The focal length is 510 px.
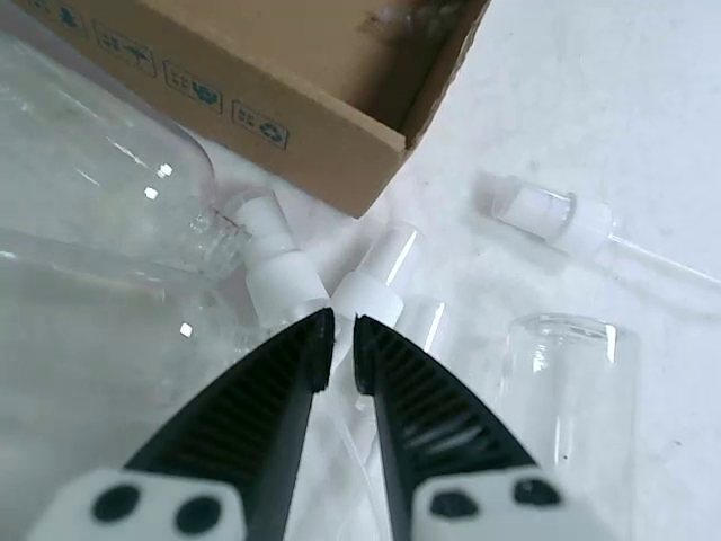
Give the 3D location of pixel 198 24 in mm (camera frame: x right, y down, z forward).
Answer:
(-42, -60, 123)

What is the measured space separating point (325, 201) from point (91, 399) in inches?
3.67

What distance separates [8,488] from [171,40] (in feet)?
0.41

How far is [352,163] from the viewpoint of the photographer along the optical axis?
146mm

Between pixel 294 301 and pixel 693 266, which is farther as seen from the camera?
pixel 693 266

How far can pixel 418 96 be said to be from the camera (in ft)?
0.64

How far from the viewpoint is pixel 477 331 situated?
181 millimetres

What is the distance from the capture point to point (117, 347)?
14.9cm

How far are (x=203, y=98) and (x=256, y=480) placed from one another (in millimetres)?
112

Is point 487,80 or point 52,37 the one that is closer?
point 52,37

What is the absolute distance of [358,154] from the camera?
0.459 ft

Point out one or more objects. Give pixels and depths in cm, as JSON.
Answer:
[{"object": "cardboard box", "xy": [224, 80], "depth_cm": 13.6}]

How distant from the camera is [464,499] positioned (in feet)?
0.25

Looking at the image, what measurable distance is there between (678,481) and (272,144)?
0.605 feet

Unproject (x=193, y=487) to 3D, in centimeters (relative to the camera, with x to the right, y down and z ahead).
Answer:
(-2.6, 3.2, 7.5)

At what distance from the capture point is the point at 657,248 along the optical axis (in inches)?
8.35

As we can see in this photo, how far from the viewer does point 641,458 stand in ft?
0.60
